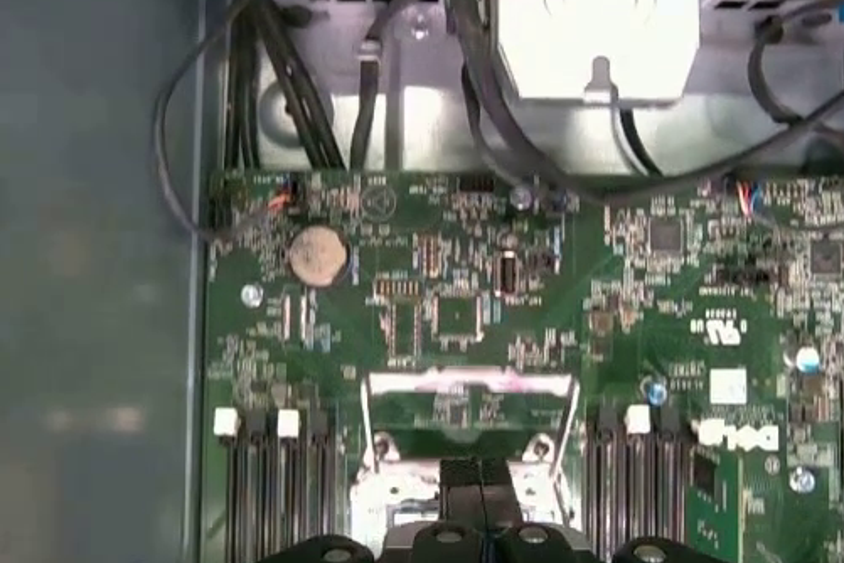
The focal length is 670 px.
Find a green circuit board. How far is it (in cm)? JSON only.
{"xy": [679, 305], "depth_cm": 23.7}
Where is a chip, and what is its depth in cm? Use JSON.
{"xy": [664, 236], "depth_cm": 23.8}
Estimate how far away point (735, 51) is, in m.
0.255
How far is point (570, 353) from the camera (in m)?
0.236
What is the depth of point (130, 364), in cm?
18.4
